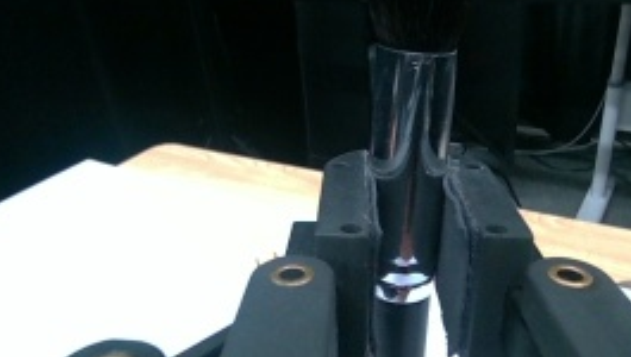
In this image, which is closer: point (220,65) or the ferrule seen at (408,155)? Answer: the ferrule seen at (408,155)
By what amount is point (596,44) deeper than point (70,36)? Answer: 13.0 inches
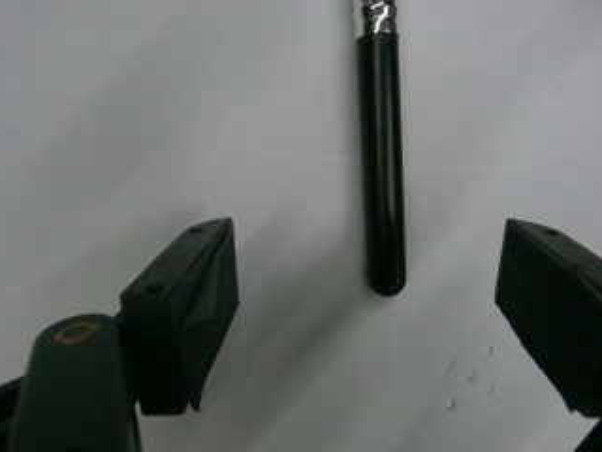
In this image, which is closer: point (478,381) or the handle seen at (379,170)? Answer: the handle seen at (379,170)
